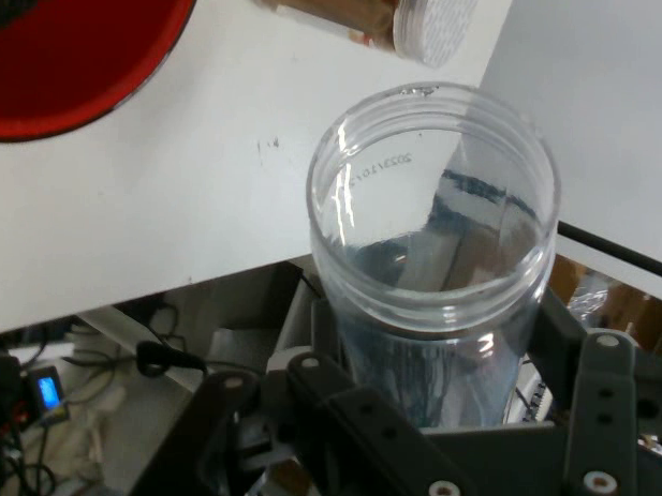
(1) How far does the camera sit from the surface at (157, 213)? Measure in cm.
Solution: Around 40 cm.
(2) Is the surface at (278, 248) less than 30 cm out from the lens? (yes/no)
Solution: No.
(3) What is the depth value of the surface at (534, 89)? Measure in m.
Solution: Around 1.03 m.
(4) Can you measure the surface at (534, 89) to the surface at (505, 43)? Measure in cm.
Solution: Around 9 cm.
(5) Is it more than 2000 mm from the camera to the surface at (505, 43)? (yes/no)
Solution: No.
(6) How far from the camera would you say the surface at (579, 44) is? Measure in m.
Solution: Around 0.97 m.
